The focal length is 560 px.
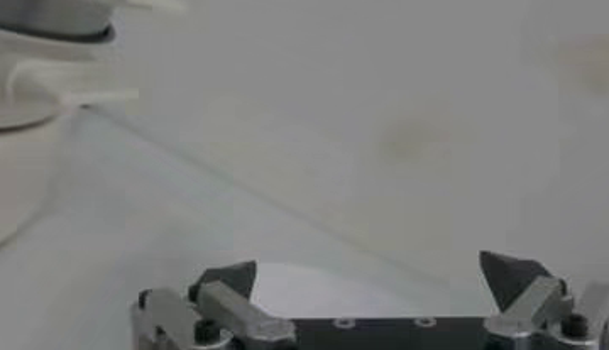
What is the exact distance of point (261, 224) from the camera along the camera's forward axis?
0.602 m

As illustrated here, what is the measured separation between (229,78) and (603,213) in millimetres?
465

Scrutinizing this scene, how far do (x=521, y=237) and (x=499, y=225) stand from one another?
0.098 ft

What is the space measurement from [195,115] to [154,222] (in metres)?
0.205

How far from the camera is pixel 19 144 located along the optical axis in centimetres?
32.0

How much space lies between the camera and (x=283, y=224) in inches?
24.86

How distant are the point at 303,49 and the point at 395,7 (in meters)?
0.115

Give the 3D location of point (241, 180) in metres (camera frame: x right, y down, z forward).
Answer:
(-0.075, 0.005, 0.682)

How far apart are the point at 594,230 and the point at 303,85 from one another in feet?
1.249

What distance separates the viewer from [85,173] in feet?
1.740

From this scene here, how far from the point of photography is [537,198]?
63.5 centimetres

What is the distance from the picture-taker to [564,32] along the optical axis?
0.590m

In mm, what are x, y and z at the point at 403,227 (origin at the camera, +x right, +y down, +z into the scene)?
(119, 62, 667)

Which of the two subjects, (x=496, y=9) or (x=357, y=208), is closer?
(x=496, y=9)

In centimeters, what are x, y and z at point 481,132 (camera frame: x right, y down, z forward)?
(20.4, -4.9, 62.9)

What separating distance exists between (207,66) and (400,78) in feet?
0.744

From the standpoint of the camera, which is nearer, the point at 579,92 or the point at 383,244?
the point at 579,92

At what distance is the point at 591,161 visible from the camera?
616 mm

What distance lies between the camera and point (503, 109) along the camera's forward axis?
0.619 metres

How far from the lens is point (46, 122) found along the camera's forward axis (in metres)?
0.344
